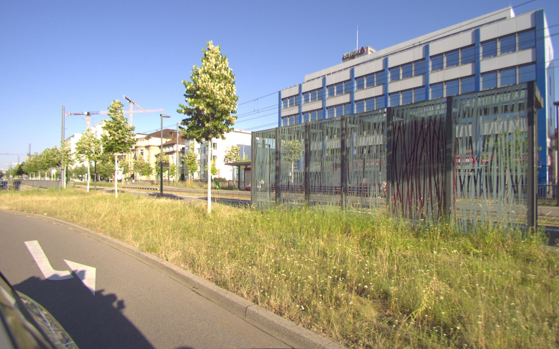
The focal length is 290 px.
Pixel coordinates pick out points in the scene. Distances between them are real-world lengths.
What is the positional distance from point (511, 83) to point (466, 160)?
141cm

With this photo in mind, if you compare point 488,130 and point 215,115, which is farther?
point 215,115

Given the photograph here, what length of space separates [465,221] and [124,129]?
55.7 ft

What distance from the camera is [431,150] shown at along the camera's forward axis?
5.97 m

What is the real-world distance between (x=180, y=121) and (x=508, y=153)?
845cm

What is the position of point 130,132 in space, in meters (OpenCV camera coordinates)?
(-8.44, -2.34, 16.99)

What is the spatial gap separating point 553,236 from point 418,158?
8.03ft

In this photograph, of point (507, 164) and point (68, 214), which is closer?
point (507, 164)

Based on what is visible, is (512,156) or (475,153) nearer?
(512,156)

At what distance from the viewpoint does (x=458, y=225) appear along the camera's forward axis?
516 cm

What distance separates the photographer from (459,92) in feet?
17.7

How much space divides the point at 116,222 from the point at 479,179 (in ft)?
30.0

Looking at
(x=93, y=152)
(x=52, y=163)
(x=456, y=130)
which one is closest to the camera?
(x=456, y=130)

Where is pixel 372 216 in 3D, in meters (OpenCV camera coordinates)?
(2.03, 0.88, 6.06)

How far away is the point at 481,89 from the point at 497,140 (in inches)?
36.9

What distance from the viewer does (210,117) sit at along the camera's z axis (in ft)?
30.1

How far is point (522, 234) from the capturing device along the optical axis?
4543mm

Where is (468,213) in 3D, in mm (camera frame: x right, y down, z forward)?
(3537, 704, 5328)

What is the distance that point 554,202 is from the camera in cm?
1439

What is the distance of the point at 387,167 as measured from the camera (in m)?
6.38

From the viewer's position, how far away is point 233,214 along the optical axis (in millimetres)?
9642

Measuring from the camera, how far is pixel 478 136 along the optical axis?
5234mm

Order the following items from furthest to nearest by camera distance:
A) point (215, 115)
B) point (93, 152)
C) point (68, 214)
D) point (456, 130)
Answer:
point (93, 152) → point (68, 214) → point (215, 115) → point (456, 130)
